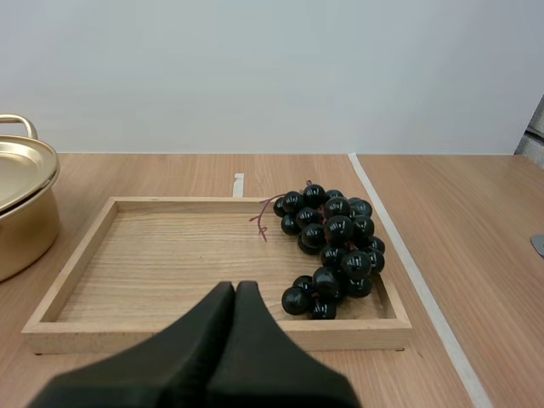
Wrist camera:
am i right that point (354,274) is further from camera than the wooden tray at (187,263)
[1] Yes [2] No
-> 2
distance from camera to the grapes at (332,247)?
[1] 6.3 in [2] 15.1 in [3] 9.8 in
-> 3
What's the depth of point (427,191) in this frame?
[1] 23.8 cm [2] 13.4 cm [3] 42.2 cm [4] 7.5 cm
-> 3
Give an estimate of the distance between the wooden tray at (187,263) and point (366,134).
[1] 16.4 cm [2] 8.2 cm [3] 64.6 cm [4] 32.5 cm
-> 4
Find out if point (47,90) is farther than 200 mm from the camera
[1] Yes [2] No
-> 1
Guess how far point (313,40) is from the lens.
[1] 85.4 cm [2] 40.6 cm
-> 2
